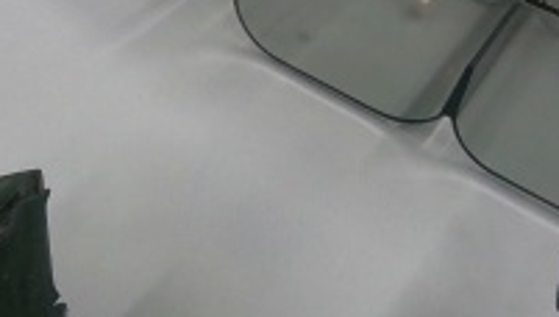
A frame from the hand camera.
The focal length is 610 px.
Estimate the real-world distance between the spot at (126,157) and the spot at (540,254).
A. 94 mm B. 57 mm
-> A
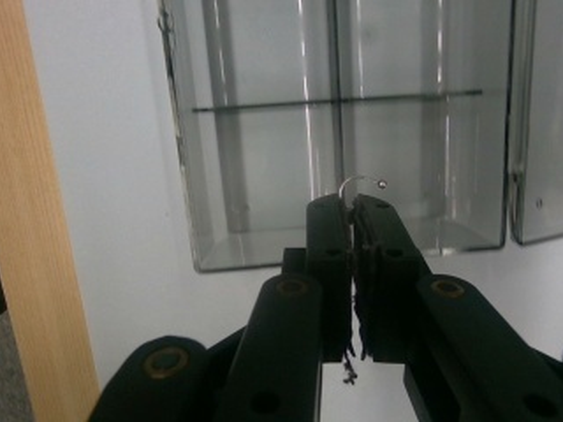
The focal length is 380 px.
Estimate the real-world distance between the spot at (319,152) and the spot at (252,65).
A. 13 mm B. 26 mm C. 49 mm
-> C
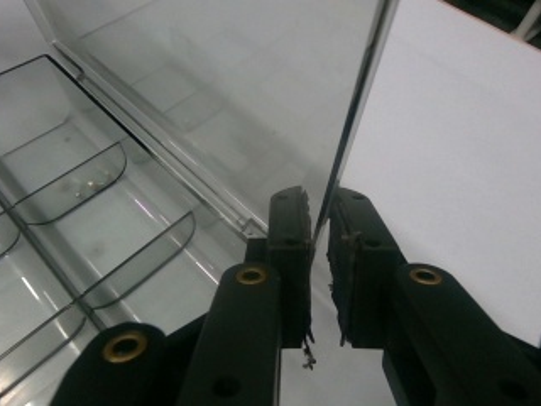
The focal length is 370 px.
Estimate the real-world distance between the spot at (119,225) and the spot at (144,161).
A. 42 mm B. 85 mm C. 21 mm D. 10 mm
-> A
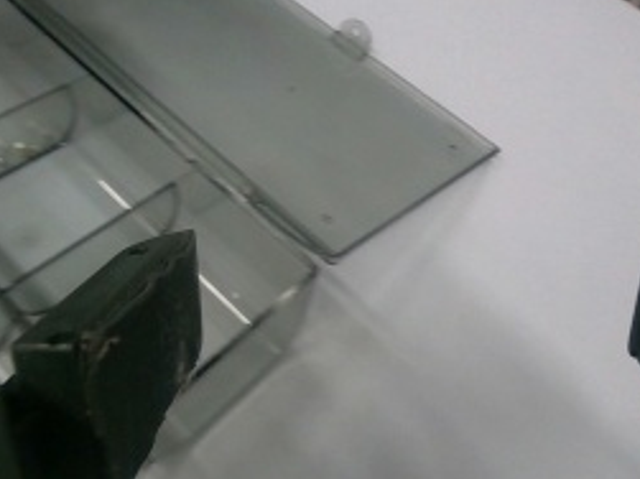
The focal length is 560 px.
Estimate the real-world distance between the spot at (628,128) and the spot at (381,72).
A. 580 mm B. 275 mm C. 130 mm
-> C
